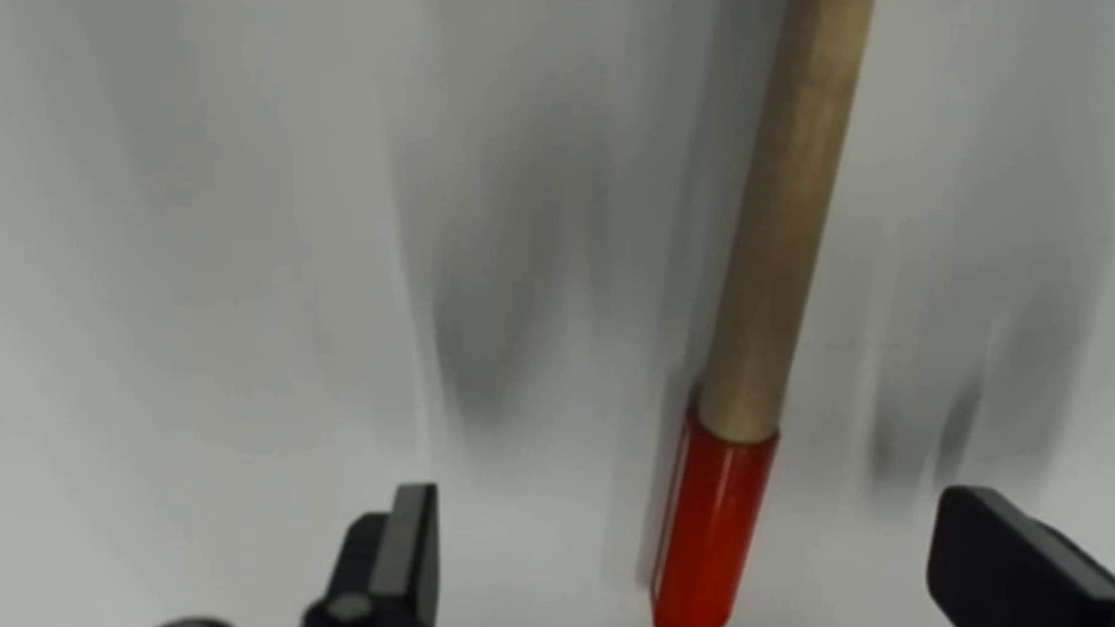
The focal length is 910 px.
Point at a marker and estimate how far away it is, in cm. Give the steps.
Pixel: (774, 248)
Edges: (723, 286), (805, 306)
Span in pixels = √((805 − 723)² + (306 − 286)²) = 84 px
Physical span ≈ 1.3 cm
Distance from the camera = focal length × physical span / span in pixels = 910 × 1.3 / 84 = 14.1 cm
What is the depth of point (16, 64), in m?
0.158
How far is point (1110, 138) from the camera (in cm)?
14.0
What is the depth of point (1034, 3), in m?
0.133
